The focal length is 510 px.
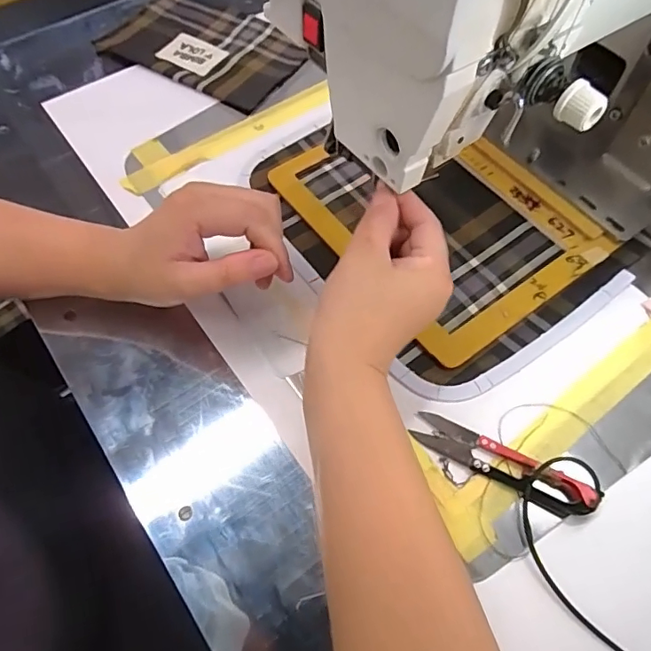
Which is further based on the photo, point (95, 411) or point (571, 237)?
point (571, 237)

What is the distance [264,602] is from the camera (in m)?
0.27

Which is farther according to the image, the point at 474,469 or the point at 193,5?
the point at 193,5

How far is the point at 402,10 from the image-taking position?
210mm

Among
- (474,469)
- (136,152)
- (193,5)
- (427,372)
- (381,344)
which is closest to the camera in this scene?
(381,344)

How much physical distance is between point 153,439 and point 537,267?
287mm

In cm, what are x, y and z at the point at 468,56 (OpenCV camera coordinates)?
(6.0, -11.3, 21.4)

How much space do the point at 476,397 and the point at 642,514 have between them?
109 millimetres

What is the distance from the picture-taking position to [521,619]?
0.873 ft

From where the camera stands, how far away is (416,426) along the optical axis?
1.032 ft

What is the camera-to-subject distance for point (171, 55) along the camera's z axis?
475 mm

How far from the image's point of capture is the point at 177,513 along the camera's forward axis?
28.9 centimetres

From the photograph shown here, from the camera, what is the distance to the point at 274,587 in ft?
0.90

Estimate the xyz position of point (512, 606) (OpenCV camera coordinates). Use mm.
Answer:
(98, 148, 269)

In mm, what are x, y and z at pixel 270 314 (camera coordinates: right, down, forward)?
(-38, -8, 353)

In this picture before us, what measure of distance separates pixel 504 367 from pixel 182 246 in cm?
21.4

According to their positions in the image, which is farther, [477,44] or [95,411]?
[95,411]

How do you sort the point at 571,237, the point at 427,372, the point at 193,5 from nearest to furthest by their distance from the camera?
the point at 427,372
the point at 571,237
the point at 193,5

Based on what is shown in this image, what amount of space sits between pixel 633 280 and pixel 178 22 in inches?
18.69

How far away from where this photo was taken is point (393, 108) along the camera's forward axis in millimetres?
263

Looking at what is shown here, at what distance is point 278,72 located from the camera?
470mm

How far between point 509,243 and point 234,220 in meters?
0.21

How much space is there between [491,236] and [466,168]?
6.9 centimetres
